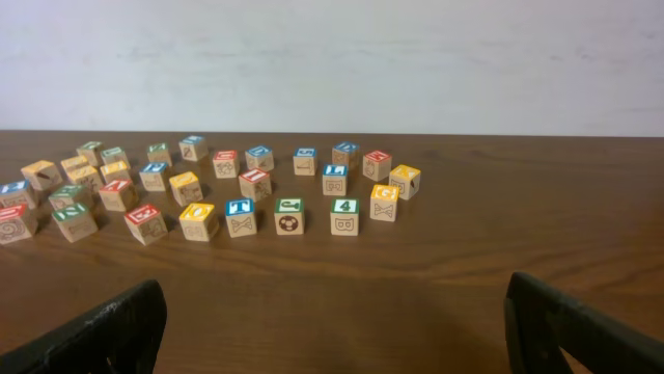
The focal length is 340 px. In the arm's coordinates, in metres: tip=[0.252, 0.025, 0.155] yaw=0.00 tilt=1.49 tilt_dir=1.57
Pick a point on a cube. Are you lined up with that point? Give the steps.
Cube: at (405, 176)
Where the gripper would land if it went straight down: below the image
Error right in the image ≈ 0.089 m
Error up in the image ≈ 0.308 m
Image right, in the arm's axes = (cos(yaw), sin(yaw)) = (cos(0.00), sin(0.00)) = (1.000, 0.000)
Image up, in the arm's axes = (-sin(yaw), cos(yaw)) = (0.000, 1.000)
Move = error right · image right + error up · image up = 0.089 · (1.000, 0.000) + 0.308 · (0.000, 1.000) = (0.089, 0.308) m
Target = tip + move = (0.252, 0.025) + (0.089, 0.308) = (0.341, 0.333) m
Length of the move = √(0.089² + 0.308²) = 0.321 m
Lined up (within 0.02 m)? 0.321 ≥ 0.02, so no
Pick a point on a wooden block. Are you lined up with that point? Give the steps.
Wooden block: at (241, 216)
Where the gripper would land if it went straight down: below the image
Error right in the image ≈ -0.101 m
Error up in the image ≈ 0.236 m
Image right, in the arm's axes = (cos(yaw), sin(yaw)) = (cos(0.00), sin(0.00)) = (1.000, 0.000)
Image up, in the arm's axes = (-sin(yaw), cos(yaw)) = (0.000, 1.000)
Move = error right · image right + error up · image up = -0.101 · (1.000, 0.000) + 0.236 · (0.000, 1.000) = (-0.101, 0.236) m
Target = tip + move = (0.252, 0.025) + (-0.101, 0.236) = (0.151, 0.261) m
Length of the move = √((-0.101)² + 0.236²) = 0.257 m
Lined up (within 0.02 m)? 0.257 ≥ 0.02, so no
